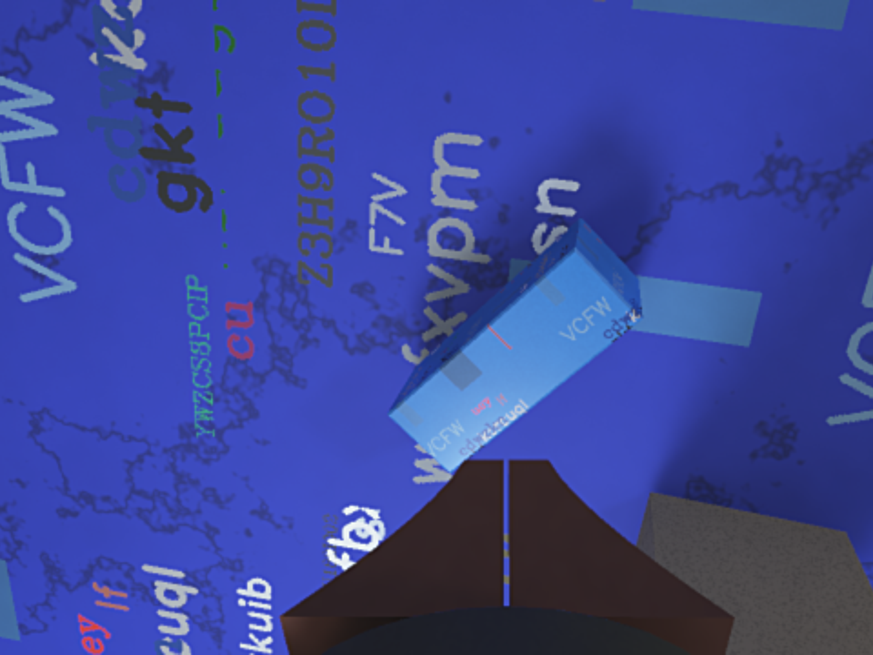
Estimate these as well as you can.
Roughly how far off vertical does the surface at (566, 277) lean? Approx. 90 degrees
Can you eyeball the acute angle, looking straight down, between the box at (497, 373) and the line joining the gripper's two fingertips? Approx. 44 degrees
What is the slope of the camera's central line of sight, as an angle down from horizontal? Approx. 65 degrees
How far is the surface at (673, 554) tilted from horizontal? Approx. 90 degrees
